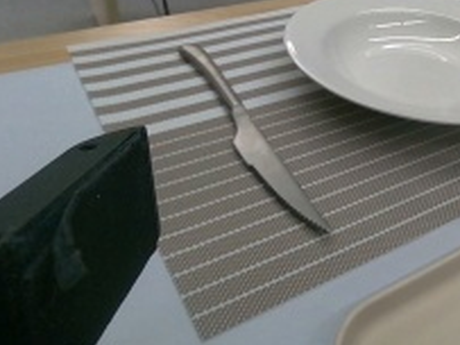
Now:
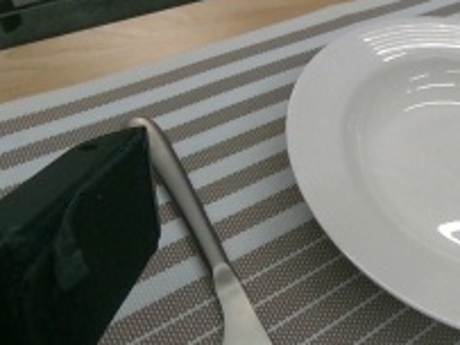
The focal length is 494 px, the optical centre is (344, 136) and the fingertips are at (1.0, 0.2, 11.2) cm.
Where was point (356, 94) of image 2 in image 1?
[332, 29]
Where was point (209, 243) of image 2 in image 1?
[232, 101]
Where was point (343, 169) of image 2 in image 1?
[319, 57]
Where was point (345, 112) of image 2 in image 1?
[325, 36]
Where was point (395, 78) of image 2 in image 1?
[359, 22]
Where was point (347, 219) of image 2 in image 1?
[329, 78]
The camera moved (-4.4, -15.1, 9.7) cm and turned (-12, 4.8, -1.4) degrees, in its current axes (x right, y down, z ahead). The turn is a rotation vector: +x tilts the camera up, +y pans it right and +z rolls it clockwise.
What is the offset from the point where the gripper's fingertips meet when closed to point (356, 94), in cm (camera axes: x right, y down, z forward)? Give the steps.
Same point in image 1: (332, 29)
Lens distortion: small
Corrected for the turn = (332, 29) rotated by (12, -4.8, 1.4) degrees = (292, -88)
Shift in y = -88 - 94 = -182 px
Pixels from centre = -88 - 136 = -224 px
Depth = (focal length * move down - pixels from centre * move ahead) / shift = (494 * (-15.1) - (-224) * 9.7) / (-182) = (-7459.4 - (-2172.8)) / (-182) = -5286.6 / (-182) = 29.0 cm
Right of the camera = (x - centre x) * depth / focal length = (356 - 344) * 29.0 / 494 = 0.7 cm
Down from the camera = (y - centre y) * depth / focal length = (94 - 136) * 29.0 / 494 = -2.5 cm
Offset = (right, down, depth) - fingertips = (0.7, -2.5, 29.0) - (1.0, 0.2, 11.2) = (-0.3, -2.7, 17.8) cm
Between the fingers? no
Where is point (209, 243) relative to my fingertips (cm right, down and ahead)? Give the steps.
Same point in image 1: (232, 101)
Lens distortion: small
Corrected for the turn = (232, 101) rotated by (12, -4.8, 1.4) degrees = (184, -12)
Shift in y = -12 - 243 = -255 px
Pixels from centre = -12 - 136 = -148 px
Depth = (focal length * move down - pixels from centre * move ahead) / shift = (494 * (-15.1) - (-148) * 9.7) / (-255) = (-7459.4 - (-1435.6)) / (-255) = -6023.8 / (-255) = 23.6 cm
Right of the camera = (x - centre x) * depth / focal length = (209 - 344) * 23.6 / 494 = -6.4 cm
Down from the camera = (y - centre y) * depth / focal length = (243 - 136) * 23.6 / 494 = 5.1 cm
Offset = (right, down, depth) - fingertips = (-6.4, 5.1, 23.6) - (1.0, 0.2, 11.2) = (-7.4, 4.9, 12.4) cm
Between the fingers? no
